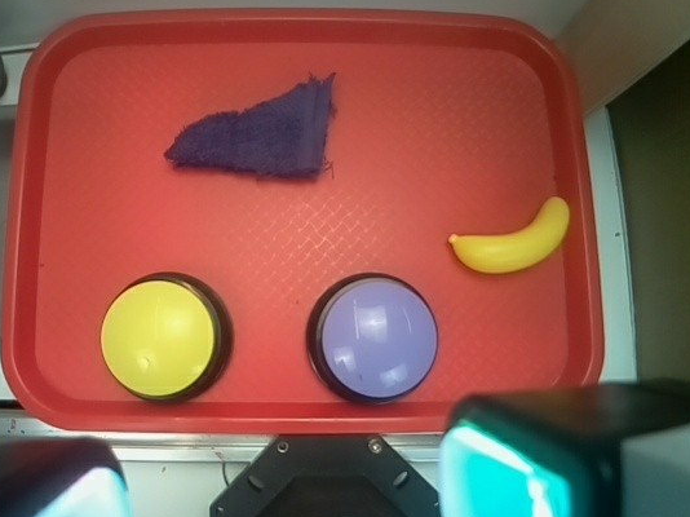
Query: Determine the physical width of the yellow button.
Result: around 7 centimetres
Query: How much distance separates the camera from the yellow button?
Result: around 25 centimetres
